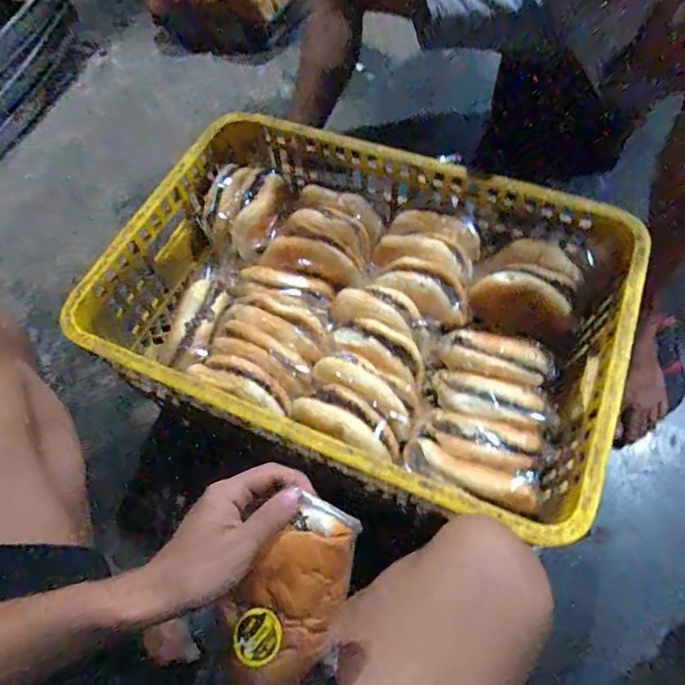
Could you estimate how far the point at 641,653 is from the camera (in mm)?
650

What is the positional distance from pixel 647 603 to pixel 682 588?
0.057m

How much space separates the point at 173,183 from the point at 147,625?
1.886 feet

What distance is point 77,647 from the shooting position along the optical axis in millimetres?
281

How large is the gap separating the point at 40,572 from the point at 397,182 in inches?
24.81

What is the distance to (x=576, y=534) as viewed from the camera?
0.444 meters

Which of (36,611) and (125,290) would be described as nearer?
(36,611)

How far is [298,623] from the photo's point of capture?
31.4cm

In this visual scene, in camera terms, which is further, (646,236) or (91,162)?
(91,162)

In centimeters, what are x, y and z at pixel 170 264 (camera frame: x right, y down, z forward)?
(-26.5, -12.0, 74.6)

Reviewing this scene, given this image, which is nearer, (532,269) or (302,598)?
(302,598)

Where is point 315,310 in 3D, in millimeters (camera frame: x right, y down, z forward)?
(-37, -44, 665)

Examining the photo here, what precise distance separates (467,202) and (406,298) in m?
0.172

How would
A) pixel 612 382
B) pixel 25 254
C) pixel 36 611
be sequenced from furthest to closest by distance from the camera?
pixel 25 254 → pixel 612 382 → pixel 36 611

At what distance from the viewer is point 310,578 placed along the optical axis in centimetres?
30.7

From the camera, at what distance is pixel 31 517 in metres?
0.464

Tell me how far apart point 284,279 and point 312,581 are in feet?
1.505

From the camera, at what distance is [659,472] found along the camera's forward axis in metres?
0.767

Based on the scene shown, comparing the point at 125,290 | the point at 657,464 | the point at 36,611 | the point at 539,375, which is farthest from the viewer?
the point at 657,464

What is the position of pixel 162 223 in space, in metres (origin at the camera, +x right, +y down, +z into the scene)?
(-0.261, -0.172, 0.704)

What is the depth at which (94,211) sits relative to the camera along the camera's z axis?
100.8 centimetres

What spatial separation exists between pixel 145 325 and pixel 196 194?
8.45 inches

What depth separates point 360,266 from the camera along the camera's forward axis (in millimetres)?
719
